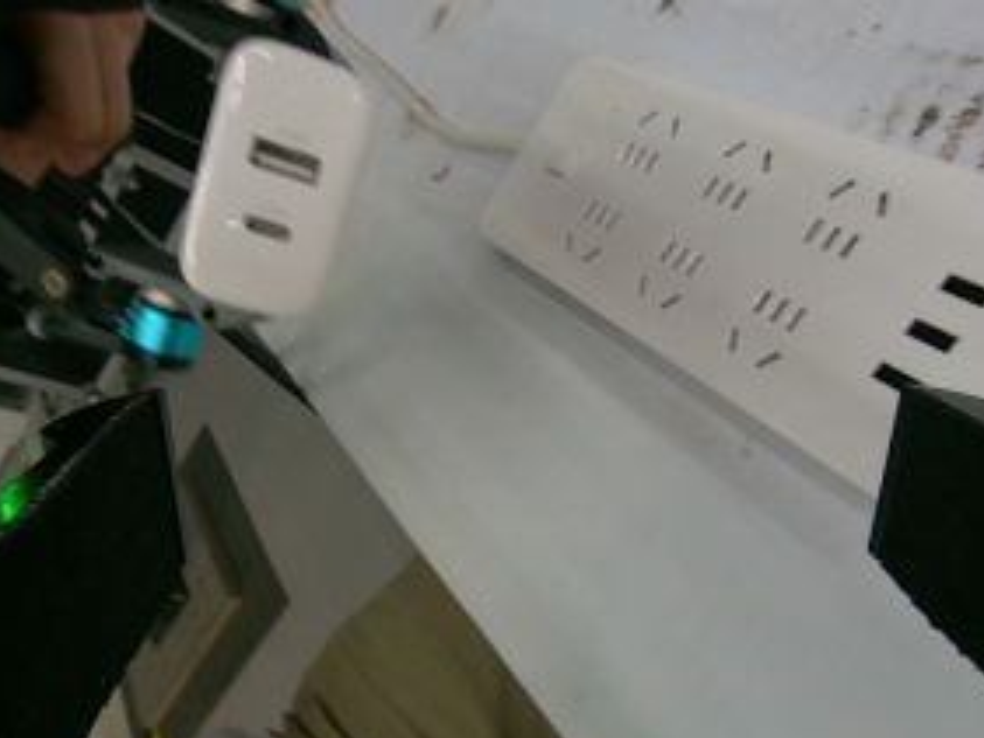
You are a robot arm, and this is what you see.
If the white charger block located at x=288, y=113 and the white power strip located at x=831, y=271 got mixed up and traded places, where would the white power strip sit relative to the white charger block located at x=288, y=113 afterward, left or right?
left
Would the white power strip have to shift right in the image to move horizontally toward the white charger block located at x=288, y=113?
no
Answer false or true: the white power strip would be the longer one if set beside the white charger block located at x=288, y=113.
true
